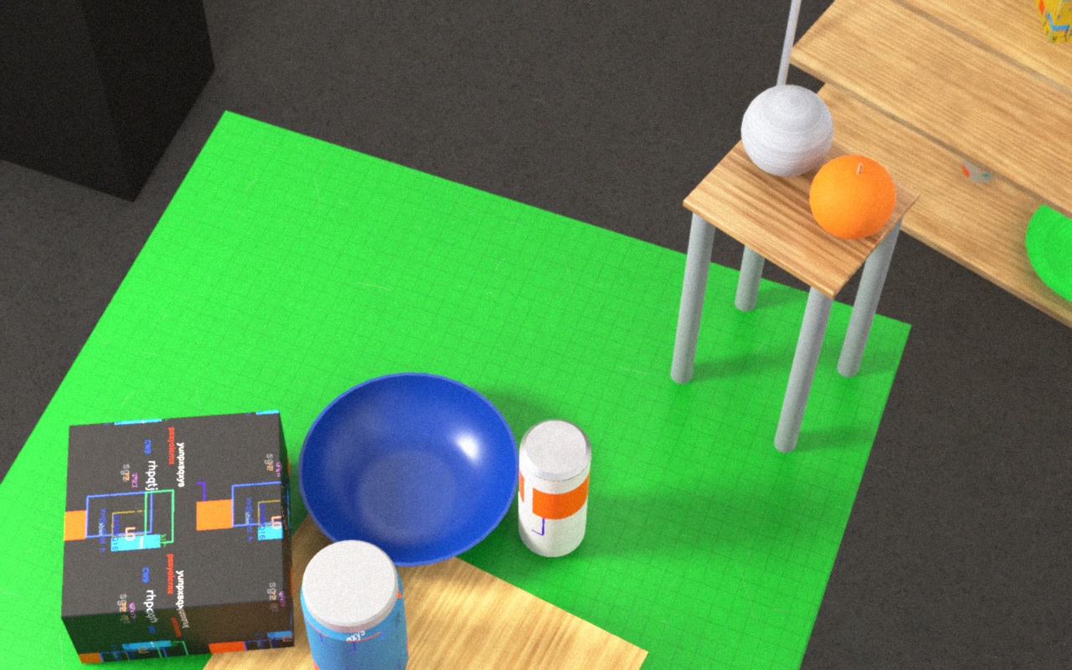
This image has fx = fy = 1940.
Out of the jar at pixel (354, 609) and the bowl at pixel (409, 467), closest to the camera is the jar.
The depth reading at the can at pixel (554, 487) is 1.4 m.
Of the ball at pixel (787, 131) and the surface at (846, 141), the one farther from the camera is the surface at (846, 141).
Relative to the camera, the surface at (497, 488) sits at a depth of 1.5 m.
